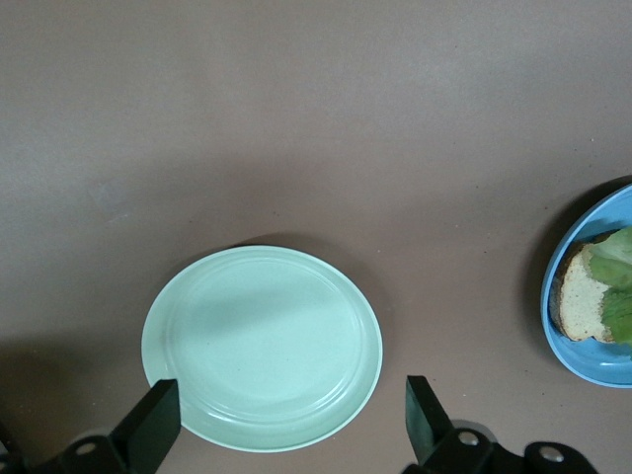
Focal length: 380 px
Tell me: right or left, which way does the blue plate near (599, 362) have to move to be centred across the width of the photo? Left
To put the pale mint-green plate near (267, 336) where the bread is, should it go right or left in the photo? Right
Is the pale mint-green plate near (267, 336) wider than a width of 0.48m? No
